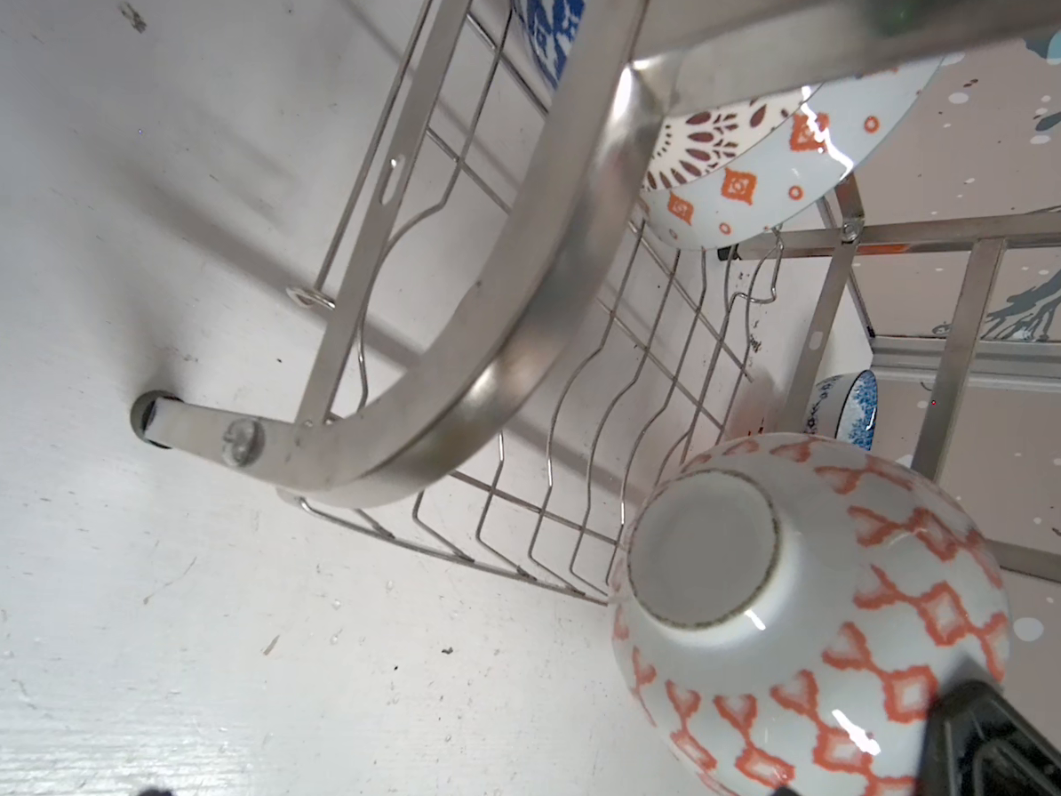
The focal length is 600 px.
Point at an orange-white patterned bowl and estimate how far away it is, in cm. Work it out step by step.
Location: (807, 588)
Endpoints: (690, 767), (914, 473)
Apparent size = √((914 - 690)² + (767 - 473)²) = 370 px
Real size ≈ 10.0 cm
Distance = focal length × real size / apparent size = 600 × 10.0 / 370 = 16.2 cm
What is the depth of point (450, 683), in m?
0.308
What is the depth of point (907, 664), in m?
0.146
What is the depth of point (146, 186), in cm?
17.5
